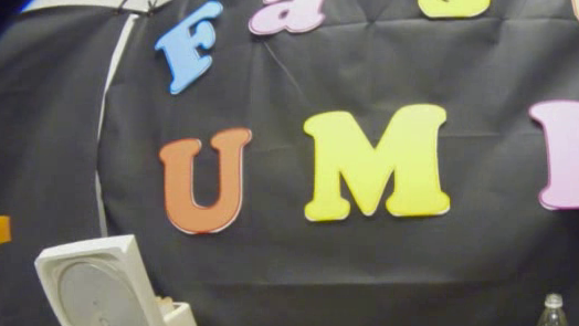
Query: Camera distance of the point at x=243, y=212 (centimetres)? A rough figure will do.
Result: Somewhere near 95 centimetres.
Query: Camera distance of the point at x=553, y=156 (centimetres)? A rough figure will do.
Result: Somewhere near 65 centimetres.
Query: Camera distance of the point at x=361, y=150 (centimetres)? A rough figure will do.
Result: Somewhere near 87 centimetres.
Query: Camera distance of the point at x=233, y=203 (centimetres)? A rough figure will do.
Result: Somewhere near 97 centimetres.
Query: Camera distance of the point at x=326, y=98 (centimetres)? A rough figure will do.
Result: Somewhere near 93 centimetres.
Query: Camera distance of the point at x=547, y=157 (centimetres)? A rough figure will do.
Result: Somewhere near 66 centimetres.
